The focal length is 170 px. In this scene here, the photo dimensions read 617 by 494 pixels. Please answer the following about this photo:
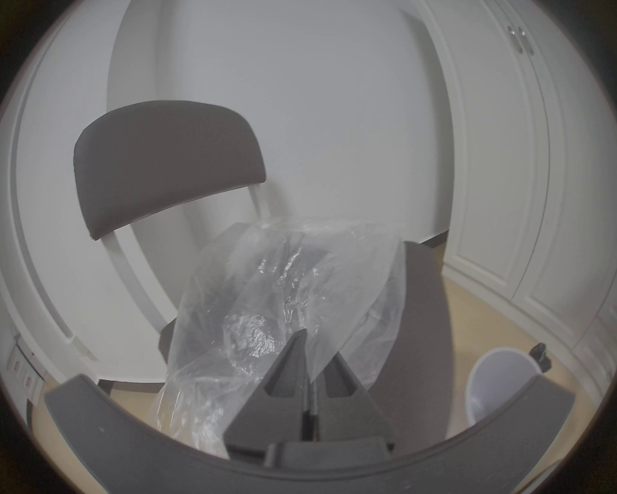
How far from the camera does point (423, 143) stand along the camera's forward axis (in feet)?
2.16

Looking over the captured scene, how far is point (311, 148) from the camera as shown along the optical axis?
53.3 cm

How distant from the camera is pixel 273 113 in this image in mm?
450

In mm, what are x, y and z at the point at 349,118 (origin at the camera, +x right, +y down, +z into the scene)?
(155, -493, 525)

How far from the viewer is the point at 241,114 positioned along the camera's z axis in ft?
1.38

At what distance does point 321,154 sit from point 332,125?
0.398ft

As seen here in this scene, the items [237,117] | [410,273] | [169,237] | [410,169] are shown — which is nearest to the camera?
[410,273]

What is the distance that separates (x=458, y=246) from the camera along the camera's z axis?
2.050 ft

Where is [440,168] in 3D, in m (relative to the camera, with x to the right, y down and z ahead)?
(0.765, -0.467, 0.750)

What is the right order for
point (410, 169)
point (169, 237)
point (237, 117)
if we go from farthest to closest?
point (410, 169) > point (169, 237) > point (237, 117)

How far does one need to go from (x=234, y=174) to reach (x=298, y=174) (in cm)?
28.7

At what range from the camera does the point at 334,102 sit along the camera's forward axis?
48.5cm

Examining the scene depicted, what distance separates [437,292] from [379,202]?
1.989ft

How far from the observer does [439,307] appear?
0.16 metres

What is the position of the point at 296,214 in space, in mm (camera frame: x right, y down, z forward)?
(-48, -123, 608)

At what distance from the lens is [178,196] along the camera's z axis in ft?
0.74

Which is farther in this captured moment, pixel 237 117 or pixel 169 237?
pixel 169 237

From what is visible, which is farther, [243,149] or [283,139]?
[283,139]

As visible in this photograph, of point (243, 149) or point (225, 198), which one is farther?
point (225, 198)

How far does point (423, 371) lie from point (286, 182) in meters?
0.59

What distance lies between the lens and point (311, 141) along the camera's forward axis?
0.53 metres

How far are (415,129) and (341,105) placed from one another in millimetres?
420

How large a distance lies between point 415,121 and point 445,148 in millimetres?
312
